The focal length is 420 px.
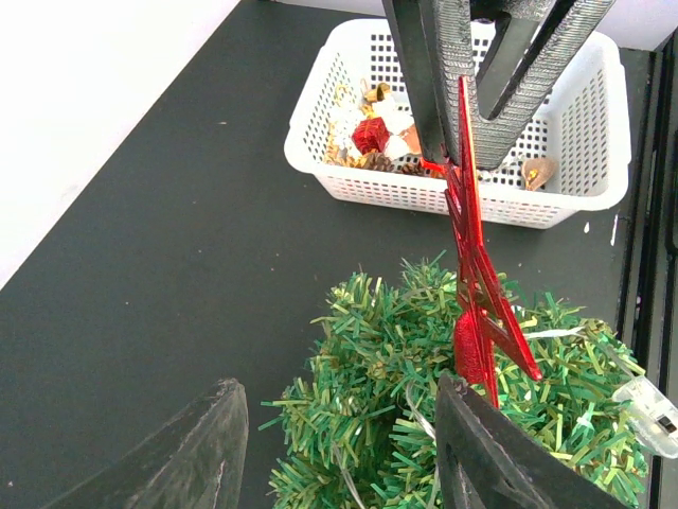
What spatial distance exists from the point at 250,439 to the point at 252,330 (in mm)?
115

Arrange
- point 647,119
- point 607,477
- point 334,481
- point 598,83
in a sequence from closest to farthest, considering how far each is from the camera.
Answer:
point 607,477, point 334,481, point 598,83, point 647,119

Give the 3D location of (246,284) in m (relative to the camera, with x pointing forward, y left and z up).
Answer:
(0.503, 0.113, -0.034)

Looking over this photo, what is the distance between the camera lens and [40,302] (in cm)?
52.5

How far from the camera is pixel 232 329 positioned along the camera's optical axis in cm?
47.8

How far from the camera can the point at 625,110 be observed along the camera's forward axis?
428 millimetres

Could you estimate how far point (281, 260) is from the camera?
51.2 centimetres

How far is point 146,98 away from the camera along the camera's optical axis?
671mm

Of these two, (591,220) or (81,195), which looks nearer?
(591,220)

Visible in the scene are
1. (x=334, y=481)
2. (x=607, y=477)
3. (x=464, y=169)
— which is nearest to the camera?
(x=464, y=169)

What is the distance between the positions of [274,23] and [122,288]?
0.54 meters

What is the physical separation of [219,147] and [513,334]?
591 millimetres

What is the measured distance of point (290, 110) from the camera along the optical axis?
0.64 metres

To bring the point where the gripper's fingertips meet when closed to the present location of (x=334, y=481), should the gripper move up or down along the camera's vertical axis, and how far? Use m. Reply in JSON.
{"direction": "down", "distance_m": 0.073}

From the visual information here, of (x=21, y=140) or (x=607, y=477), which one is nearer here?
(x=607, y=477)

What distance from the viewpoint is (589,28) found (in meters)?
0.11

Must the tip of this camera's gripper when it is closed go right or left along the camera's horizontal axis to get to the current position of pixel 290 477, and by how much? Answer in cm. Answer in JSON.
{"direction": "left", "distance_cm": 2.6}

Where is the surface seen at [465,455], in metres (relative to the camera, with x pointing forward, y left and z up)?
(0.073, -0.022, -0.035)

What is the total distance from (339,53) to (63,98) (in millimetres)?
370

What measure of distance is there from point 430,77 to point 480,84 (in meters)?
0.02

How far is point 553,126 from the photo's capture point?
552mm

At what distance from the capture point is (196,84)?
0.69 metres

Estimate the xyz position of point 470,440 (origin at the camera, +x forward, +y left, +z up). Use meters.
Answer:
(0.070, -0.022, -0.031)

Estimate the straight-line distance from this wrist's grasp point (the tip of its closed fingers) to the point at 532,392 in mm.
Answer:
96

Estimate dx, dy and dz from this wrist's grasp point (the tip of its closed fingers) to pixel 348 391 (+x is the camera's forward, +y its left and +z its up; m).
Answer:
(0.104, -0.003, -0.031)

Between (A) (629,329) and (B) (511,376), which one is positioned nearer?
(B) (511,376)

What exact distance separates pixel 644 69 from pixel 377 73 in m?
0.39
